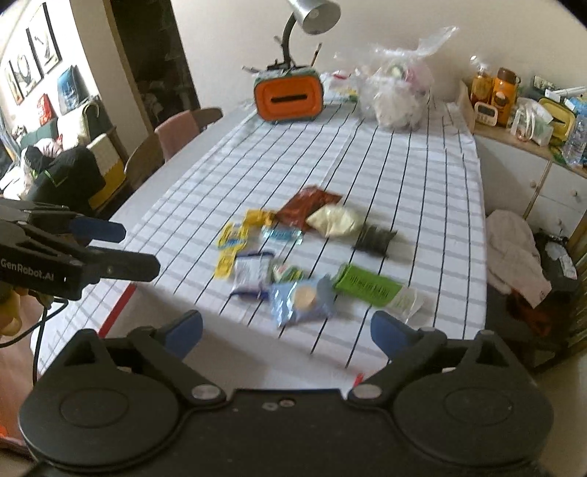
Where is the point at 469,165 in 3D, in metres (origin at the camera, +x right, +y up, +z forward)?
(0.420, 0.196, 0.513)

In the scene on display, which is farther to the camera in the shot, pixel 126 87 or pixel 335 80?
pixel 126 87

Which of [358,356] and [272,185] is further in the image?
[272,185]

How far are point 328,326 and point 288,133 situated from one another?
1.772ft

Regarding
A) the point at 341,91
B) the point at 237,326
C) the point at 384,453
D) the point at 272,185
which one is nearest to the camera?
the point at 384,453

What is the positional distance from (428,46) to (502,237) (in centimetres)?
58.6

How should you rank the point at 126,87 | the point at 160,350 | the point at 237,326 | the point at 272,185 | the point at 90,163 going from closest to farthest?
the point at 160,350
the point at 237,326
the point at 272,185
the point at 90,163
the point at 126,87

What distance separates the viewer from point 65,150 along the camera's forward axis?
1.374 meters

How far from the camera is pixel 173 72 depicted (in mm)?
2603

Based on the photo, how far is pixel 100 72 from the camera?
136.7cm

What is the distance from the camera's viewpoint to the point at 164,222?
524mm

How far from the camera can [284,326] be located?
0.351 meters

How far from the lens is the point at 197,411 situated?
50 millimetres

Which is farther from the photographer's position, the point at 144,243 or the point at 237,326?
the point at 144,243

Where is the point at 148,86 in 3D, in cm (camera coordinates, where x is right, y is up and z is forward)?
(-182.1, 212.2, 273.5)

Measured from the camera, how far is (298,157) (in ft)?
1.988

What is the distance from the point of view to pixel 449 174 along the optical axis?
1.650 ft

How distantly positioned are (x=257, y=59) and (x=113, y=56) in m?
1.469

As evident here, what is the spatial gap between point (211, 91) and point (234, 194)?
100.0 cm

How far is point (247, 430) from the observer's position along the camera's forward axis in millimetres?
45

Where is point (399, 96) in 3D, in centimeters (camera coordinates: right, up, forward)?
(27.7, 38.1, 56.1)

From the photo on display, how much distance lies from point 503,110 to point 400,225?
2.001 feet

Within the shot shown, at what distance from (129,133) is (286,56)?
5.500 feet
